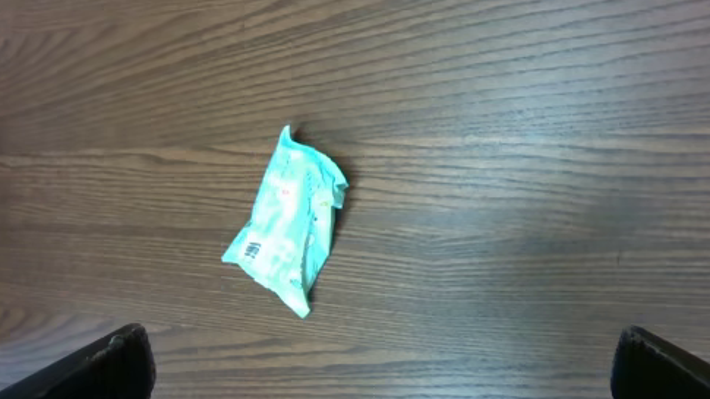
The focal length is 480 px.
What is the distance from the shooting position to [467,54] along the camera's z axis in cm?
34.1

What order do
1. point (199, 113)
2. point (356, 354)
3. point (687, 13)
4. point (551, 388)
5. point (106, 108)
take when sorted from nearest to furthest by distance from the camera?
point (687, 13) < point (551, 388) < point (356, 354) < point (199, 113) < point (106, 108)

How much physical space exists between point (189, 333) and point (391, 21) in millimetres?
325

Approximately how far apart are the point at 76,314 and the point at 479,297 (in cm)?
39.5

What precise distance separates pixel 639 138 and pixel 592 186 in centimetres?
4.4

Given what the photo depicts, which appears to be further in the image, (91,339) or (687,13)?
(91,339)

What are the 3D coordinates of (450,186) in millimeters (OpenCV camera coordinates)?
(71, -10, 352)

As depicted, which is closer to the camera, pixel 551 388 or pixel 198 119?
pixel 551 388

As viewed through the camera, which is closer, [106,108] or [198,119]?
[198,119]

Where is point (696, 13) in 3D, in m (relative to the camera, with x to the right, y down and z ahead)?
(0.222, -0.121, 0.289)

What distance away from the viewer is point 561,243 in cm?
32.7

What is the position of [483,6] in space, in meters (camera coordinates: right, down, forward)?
(0.094, -0.141, 0.335)

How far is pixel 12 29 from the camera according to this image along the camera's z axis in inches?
19.78

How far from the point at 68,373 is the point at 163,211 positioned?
0.392m

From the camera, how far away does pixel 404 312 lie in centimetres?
37.0

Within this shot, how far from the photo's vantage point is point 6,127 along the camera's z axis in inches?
20.13

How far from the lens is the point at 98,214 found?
1.550 ft

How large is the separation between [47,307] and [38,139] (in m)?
0.172

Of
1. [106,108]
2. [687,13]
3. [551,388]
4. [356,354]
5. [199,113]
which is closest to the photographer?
[687,13]

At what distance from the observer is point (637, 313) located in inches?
12.29

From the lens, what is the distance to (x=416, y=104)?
357 mm

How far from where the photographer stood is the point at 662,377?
77 mm

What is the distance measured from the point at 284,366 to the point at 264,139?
192mm
